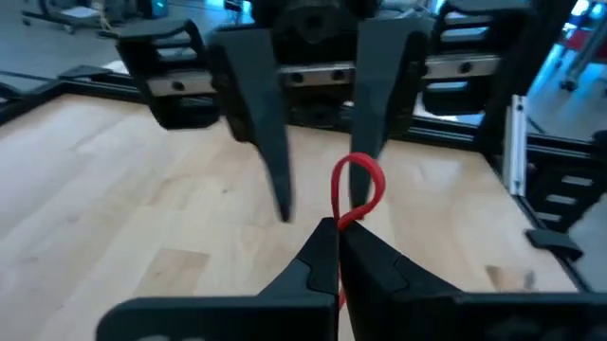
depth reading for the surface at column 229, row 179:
38.5 centimeters
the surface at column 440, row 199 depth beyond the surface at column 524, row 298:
36.7 centimeters
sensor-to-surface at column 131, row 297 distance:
24.9 centimeters
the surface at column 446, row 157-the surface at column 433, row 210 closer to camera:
the surface at column 433, row 210
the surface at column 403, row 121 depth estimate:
15.2 centimeters
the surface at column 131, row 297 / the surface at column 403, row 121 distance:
25.0 centimeters
